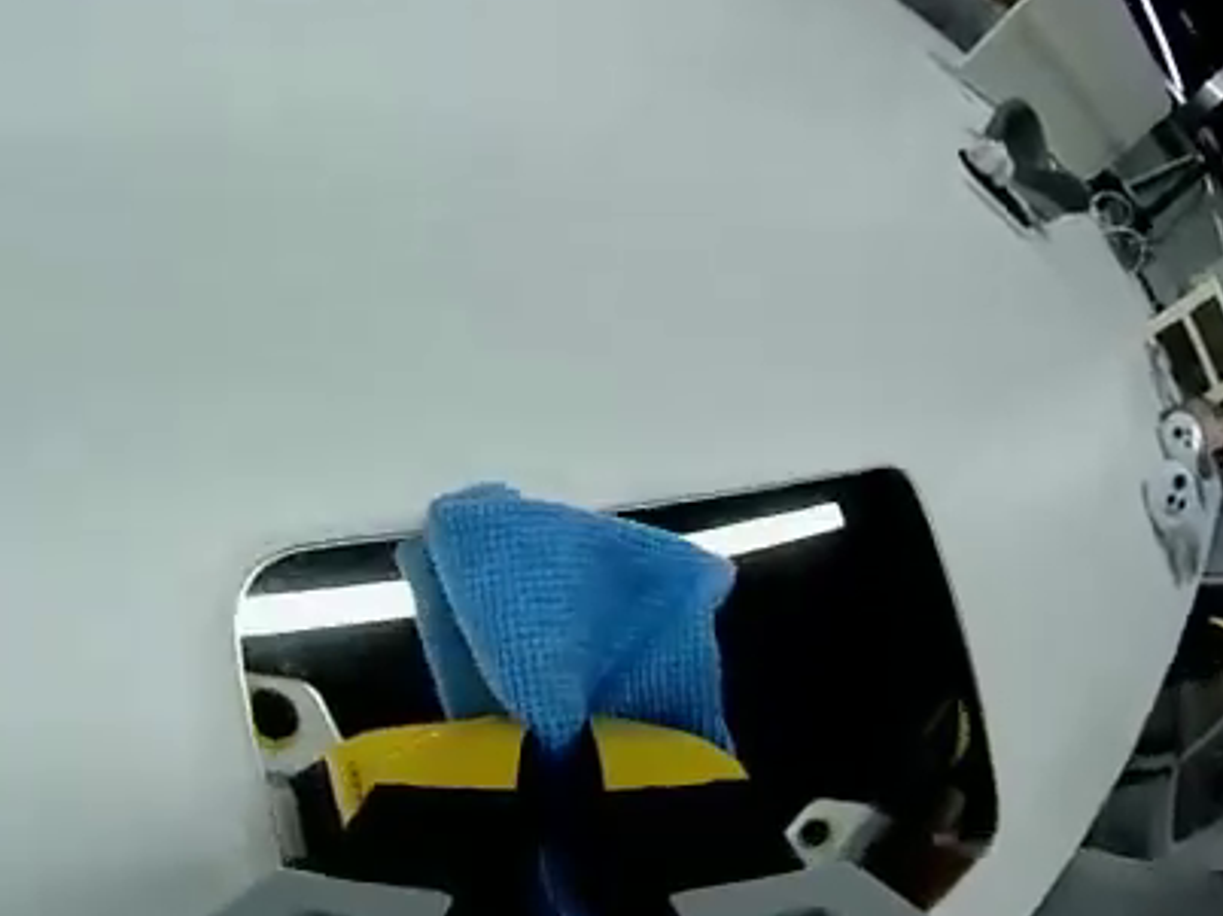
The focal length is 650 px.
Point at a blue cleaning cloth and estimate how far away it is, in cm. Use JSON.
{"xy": [564, 613], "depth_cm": 12.0}
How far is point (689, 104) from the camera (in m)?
0.284
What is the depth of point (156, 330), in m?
0.141
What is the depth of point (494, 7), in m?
0.260
